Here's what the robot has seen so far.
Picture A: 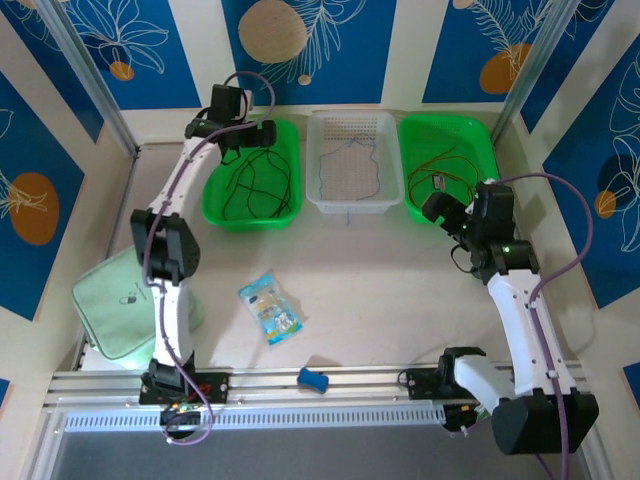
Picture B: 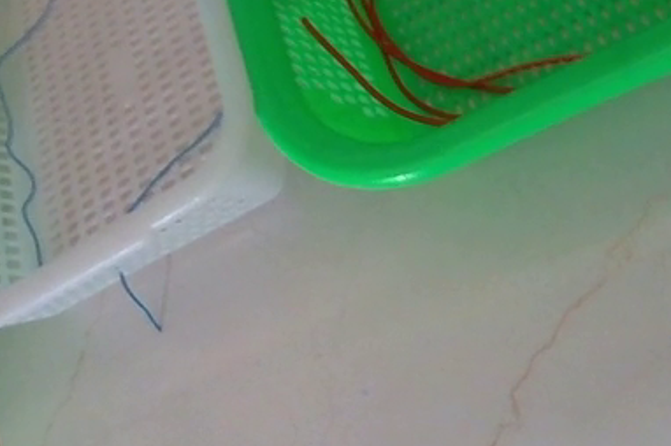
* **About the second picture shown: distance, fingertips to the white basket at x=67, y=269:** 230 mm
